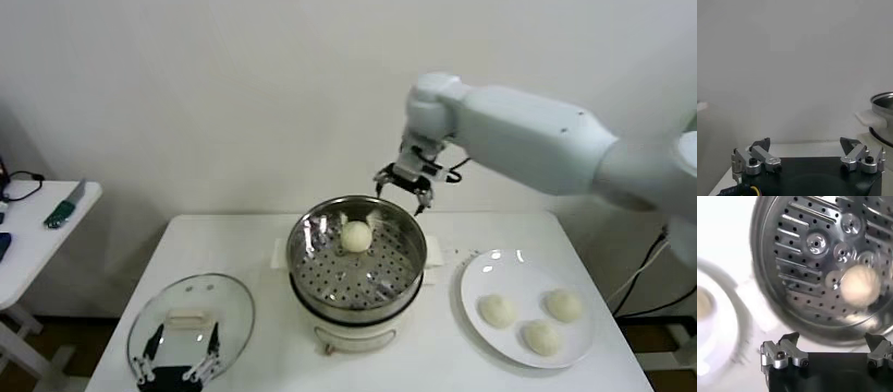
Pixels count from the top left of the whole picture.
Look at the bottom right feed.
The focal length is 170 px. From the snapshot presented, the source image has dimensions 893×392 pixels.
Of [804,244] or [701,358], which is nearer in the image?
[804,244]

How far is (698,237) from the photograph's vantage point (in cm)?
43.1

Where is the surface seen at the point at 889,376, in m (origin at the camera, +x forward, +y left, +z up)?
(0.125, -0.073, -0.064)

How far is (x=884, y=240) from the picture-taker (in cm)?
31.5

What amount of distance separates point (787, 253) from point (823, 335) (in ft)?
0.507

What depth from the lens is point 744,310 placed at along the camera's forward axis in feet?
1.530

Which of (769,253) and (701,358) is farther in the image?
(701,358)

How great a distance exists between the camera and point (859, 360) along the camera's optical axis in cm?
14.7

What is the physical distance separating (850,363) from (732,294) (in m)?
0.375

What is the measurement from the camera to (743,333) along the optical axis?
1.546ft

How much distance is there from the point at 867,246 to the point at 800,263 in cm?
13.3

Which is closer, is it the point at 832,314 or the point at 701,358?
the point at 832,314

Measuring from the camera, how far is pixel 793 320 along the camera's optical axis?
0.896 feet

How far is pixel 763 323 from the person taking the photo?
0.477 meters

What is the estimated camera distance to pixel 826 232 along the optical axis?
0.309 metres

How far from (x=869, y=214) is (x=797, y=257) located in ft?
0.515

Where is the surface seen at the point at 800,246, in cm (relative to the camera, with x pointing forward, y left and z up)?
(31.2, -1.1, 8.4)
